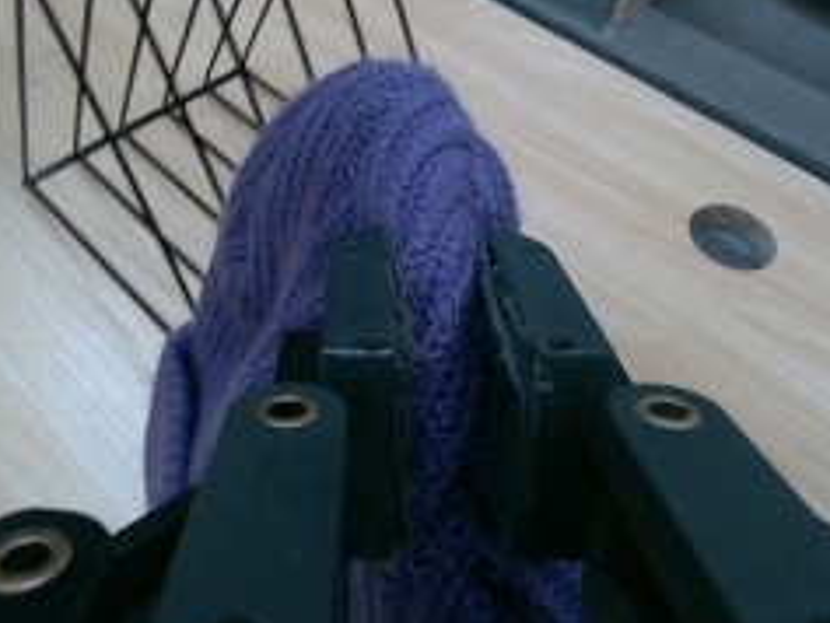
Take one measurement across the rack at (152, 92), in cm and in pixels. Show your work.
True size: about 28.0 cm
Edge pixels: (21, 174), (409, 21)
Size in pixels = sqrt((409 - 21)^2 + (174 - 21)^2) = 417 px
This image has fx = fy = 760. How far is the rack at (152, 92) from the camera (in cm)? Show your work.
Depth = focal length * true size / size in pixels = 760 * 28.0 / 417 = 51.0 cm
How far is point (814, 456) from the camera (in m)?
0.346
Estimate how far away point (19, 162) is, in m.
0.440
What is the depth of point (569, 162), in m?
0.463
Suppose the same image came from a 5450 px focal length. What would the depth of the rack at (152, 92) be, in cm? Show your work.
Depth = focal length * true size / size in pixels = 5450 * 28.0 / 417 = 365.9 cm
